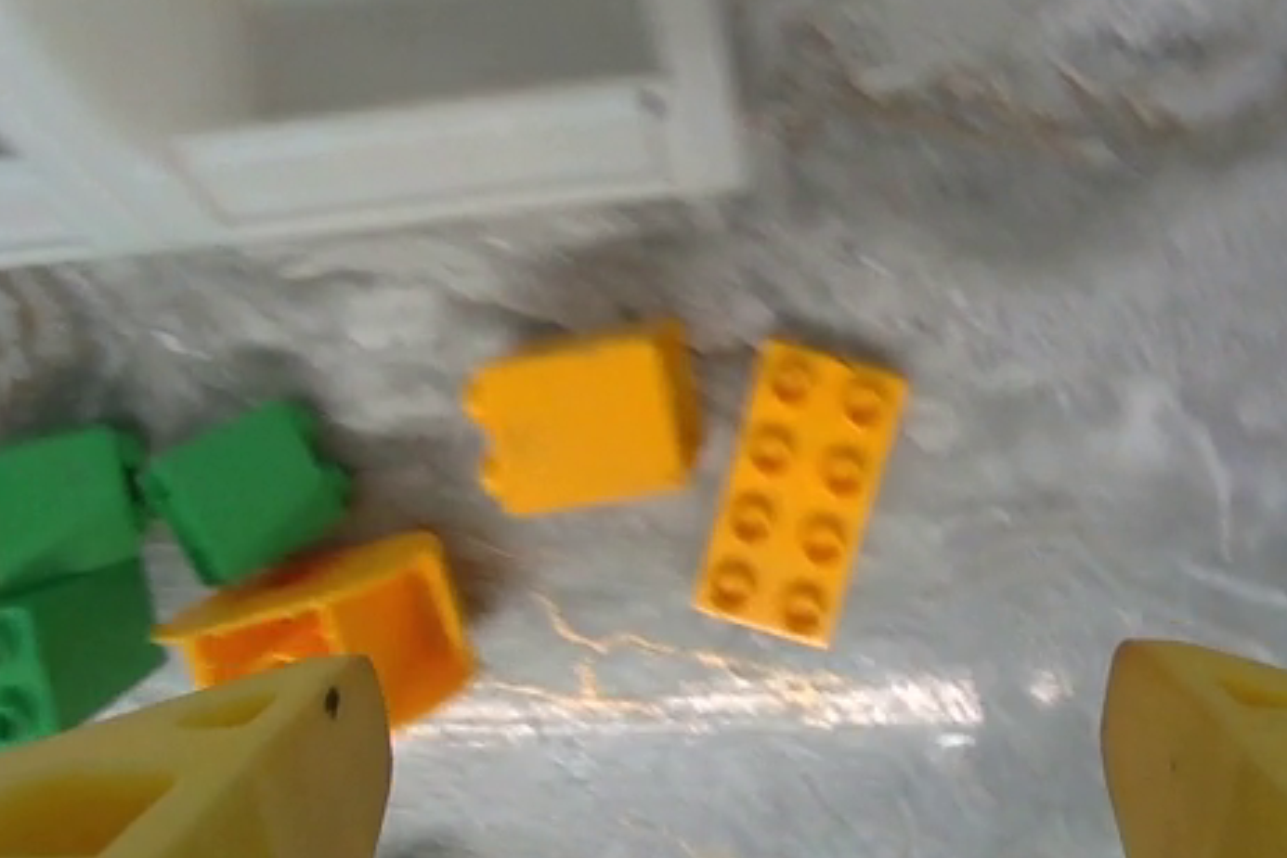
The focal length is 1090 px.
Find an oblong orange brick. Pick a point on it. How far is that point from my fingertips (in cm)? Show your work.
Where the fingertips would meet: pixel (746, 702), depth ~ 9.3 cm
Oblong orange brick: pixel (800, 491), depth ~ 23.8 cm
Ahead = object depth - fingertip depth = 23.8 - 9.3 = 14.5 cm
Right of the fingertips ~ 1.4 cm
Down from the fingertips ~ 0.8 cm
Straight-line distance = sqrt(ahead**2 + right**2 + down**2) = sqrt(14.5**2 + 1.4**2 + 0.8**2) = 14.6 cm
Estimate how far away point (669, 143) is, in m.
0.20
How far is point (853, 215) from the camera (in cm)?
23.9
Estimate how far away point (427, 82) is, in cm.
24.1
